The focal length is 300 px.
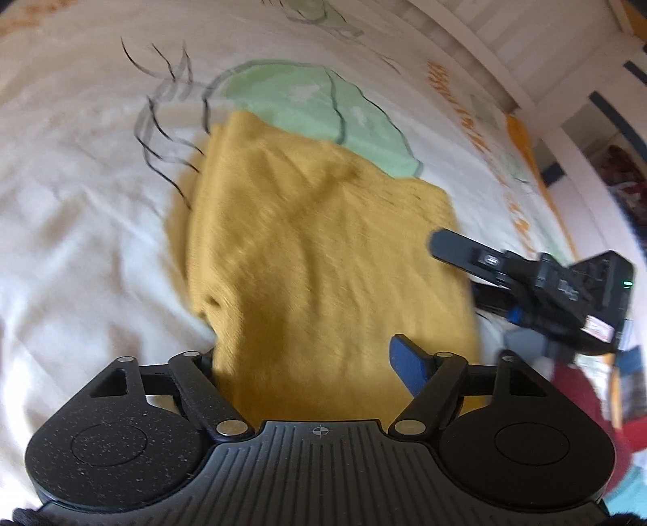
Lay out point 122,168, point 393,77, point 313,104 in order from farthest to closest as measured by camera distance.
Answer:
point 393,77 > point 313,104 > point 122,168

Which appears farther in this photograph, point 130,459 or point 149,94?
point 149,94

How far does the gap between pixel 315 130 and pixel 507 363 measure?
23.0cm

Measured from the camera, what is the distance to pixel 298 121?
0.23 meters

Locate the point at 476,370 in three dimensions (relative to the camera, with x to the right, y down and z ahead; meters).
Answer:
(0.053, 0.034, 0.089)

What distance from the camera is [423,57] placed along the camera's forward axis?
71.5 cm

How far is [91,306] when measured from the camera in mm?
96

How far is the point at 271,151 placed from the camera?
0.16m

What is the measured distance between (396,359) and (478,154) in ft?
1.73

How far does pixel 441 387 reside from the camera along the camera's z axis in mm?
77

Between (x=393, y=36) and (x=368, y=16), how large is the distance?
9.4cm

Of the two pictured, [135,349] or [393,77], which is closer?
[135,349]

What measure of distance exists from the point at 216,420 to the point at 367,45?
2.220 feet

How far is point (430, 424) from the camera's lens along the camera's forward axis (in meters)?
0.06

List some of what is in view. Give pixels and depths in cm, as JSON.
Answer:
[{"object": "printed green leaf", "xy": [316, 101], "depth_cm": 27.1}, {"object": "mustard-yellow knitted garment", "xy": [323, 259], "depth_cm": 14.8}]

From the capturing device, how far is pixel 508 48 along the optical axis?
0.71m

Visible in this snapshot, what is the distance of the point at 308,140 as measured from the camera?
195 millimetres

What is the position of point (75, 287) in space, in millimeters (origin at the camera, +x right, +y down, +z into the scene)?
(-102, 7, 95)
